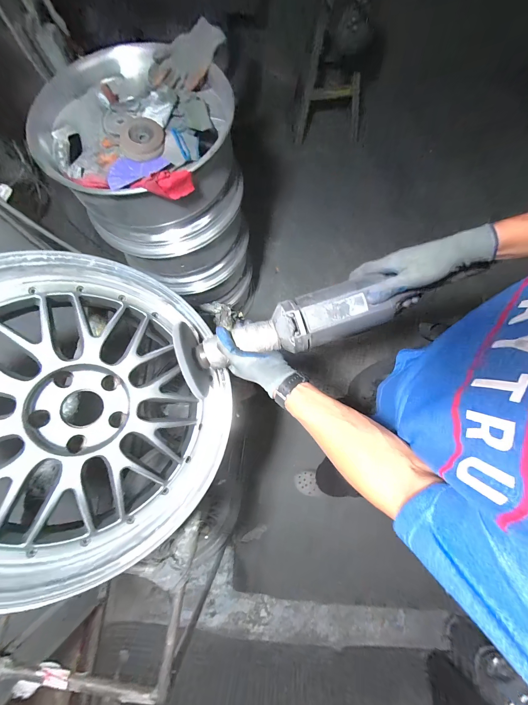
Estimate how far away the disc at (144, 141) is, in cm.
61.3
